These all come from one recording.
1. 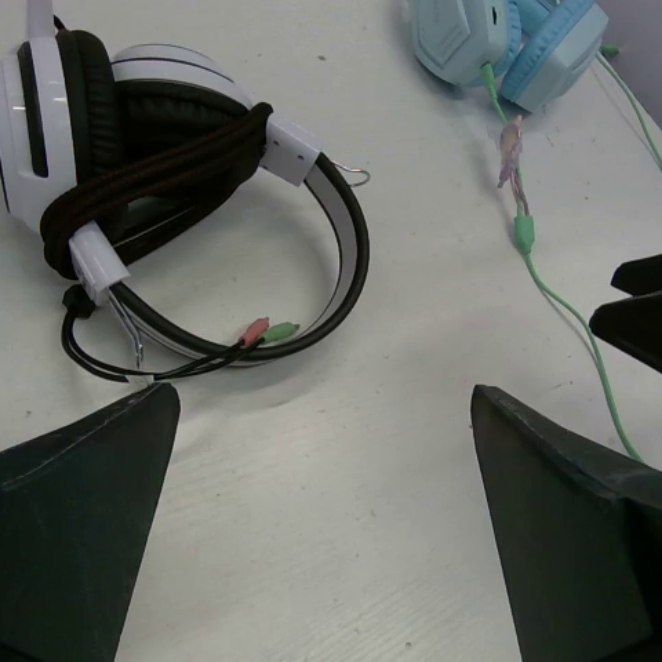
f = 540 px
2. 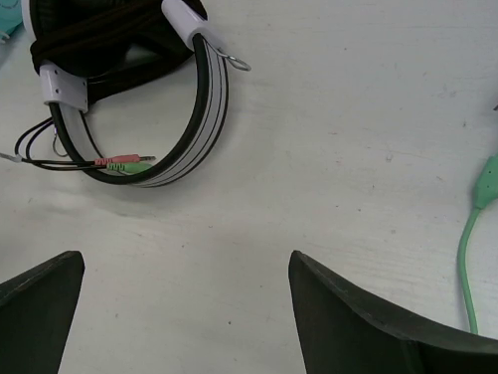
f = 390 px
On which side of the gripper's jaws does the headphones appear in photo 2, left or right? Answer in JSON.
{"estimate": "left"}
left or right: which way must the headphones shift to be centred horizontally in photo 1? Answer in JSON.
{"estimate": "left"}
